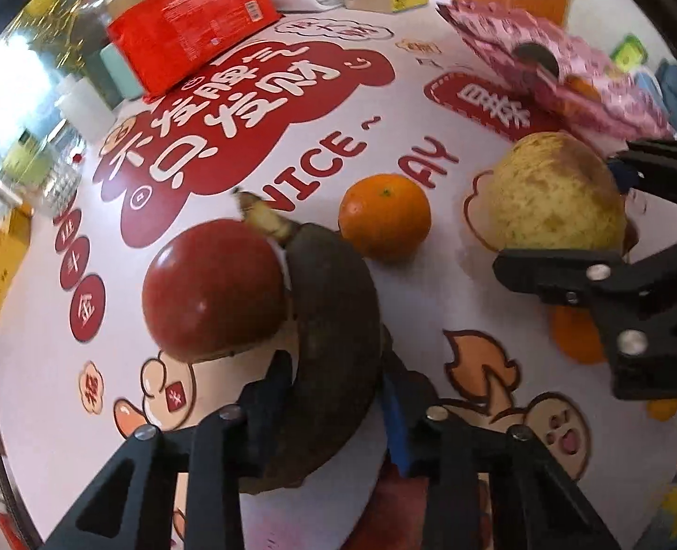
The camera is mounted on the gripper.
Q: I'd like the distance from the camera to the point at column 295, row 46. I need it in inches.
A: It's 11.4 inches away.
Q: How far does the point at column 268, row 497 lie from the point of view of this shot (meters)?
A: I'd estimate 0.108 meters.
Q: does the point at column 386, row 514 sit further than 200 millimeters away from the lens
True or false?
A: false
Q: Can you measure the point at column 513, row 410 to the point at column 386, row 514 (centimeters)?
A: They're about 7.9 centimeters apart.
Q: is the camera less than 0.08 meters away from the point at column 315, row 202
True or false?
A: false
